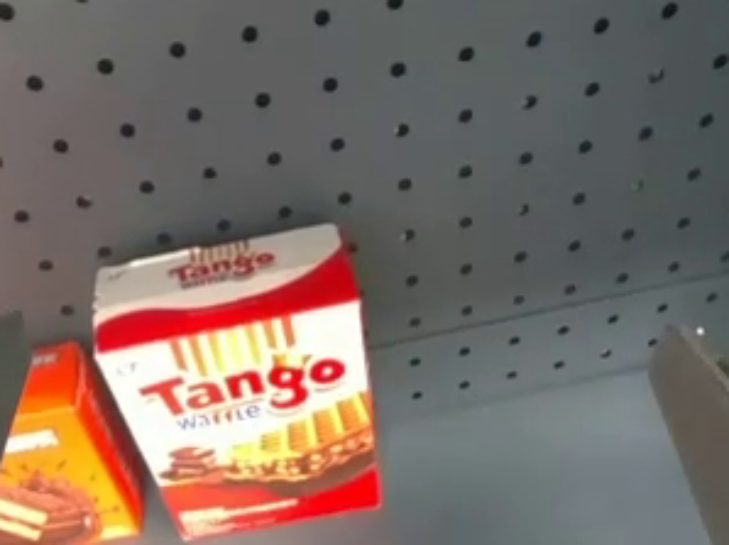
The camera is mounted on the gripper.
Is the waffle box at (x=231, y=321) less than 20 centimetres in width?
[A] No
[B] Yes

[B] Yes

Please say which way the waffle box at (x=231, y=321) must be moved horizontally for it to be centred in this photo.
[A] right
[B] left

[A] right

